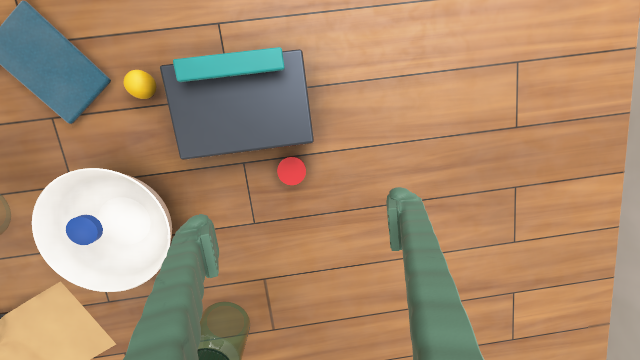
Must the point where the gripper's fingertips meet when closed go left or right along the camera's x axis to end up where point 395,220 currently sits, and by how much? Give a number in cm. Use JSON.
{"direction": "right", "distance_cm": 6.7}

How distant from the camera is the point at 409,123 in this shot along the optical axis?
42.8 cm

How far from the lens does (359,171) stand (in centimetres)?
43.8

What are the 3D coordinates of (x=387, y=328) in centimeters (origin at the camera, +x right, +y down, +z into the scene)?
(12.3, 27.1, 49.6)

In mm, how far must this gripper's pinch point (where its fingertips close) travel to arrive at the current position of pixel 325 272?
268

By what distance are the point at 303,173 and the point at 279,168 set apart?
0.04m

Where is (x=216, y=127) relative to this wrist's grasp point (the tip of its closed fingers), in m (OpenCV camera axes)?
(-0.121, -0.105, 0.125)

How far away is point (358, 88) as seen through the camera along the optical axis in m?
0.41

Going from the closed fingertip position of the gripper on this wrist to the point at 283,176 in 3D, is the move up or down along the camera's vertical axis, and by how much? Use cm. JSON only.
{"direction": "up", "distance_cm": 4.2}

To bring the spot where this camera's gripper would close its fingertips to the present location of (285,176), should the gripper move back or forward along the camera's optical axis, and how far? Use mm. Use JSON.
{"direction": "forward", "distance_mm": 187}

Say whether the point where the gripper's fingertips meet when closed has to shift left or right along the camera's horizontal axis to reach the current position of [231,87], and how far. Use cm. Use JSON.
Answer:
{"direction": "left", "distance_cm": 9.8}

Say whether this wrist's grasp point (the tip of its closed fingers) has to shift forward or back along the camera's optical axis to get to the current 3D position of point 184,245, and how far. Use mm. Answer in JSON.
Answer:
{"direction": "back", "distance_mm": 56}

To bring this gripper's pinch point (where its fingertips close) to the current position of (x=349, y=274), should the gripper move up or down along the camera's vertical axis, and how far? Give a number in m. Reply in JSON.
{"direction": "down", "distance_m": 0.127}

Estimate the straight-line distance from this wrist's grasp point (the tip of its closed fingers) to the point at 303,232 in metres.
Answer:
0.23

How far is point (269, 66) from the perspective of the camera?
0.33 metres

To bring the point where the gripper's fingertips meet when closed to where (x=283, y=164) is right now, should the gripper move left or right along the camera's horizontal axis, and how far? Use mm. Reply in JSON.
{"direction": "left", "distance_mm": 41}

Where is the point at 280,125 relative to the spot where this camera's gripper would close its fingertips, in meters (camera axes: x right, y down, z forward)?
(-0.038, -0.109, 0.129)

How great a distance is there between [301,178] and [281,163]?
0.04m

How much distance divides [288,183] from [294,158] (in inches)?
1.57

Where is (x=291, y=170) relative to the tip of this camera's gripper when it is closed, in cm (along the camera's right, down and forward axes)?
(-2.9, -5.1, 18.6)
